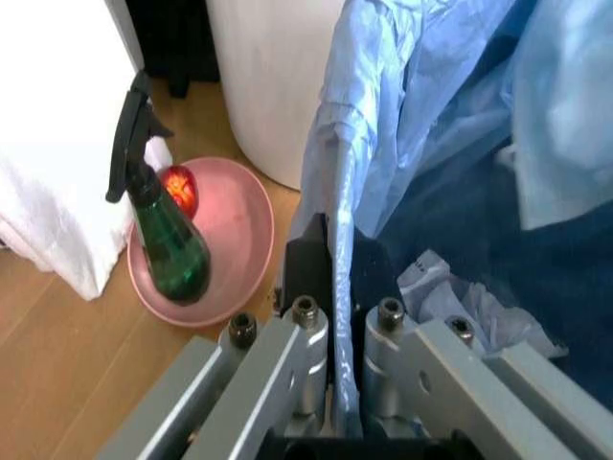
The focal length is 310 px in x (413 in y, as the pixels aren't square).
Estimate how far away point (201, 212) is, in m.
0.533
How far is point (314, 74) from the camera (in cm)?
40.9
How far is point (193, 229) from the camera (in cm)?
42.5
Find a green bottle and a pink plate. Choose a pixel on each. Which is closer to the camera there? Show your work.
Green bottle: pixel (177, 254), depth ~ 40.4 cm
Pink plate: pixel (233, 218), depth ~ 52.8 cm
Comparison: 40.4 < 52.8
Closer to the camera: green bottle
